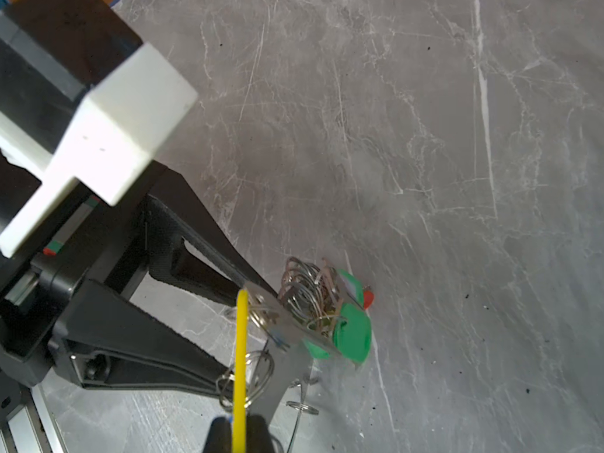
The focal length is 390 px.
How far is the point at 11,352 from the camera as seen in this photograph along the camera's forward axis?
12.9 cm

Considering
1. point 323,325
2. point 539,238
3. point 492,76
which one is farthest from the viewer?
point 492,76

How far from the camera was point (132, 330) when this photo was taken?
0.449ft

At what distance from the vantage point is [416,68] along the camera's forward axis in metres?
0.381

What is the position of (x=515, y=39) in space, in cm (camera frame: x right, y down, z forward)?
(18.3, -15.5, 37.6)

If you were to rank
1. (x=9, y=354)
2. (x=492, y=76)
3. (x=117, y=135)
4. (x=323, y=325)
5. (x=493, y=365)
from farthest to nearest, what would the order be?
(x=492, y=76) > (x=493, y=365) > (x=323, y=325) > (x=9, y=354) > (x=117, y=135)

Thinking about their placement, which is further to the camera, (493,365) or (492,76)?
(492,76)

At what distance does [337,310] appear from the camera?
19.7cm

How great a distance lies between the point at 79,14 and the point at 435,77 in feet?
1.129

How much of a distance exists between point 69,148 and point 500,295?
30.1cm

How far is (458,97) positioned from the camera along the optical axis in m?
0.366

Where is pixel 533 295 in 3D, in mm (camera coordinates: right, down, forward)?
(158, 44, 308)

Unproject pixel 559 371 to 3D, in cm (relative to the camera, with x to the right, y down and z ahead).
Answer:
(16.4, 8.8, 29.1)

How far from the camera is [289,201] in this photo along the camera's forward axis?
0.355m

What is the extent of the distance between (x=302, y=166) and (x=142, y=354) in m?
0.253

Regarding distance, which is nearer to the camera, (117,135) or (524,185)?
(117,135)

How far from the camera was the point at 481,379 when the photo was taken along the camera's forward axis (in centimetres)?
29.4

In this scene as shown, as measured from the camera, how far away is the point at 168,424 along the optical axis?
1.006ft

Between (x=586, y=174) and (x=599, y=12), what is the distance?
5.76 inches

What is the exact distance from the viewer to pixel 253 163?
1.223 ft

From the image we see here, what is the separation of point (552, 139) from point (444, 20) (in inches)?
5.67

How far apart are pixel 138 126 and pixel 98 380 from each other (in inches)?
4.73
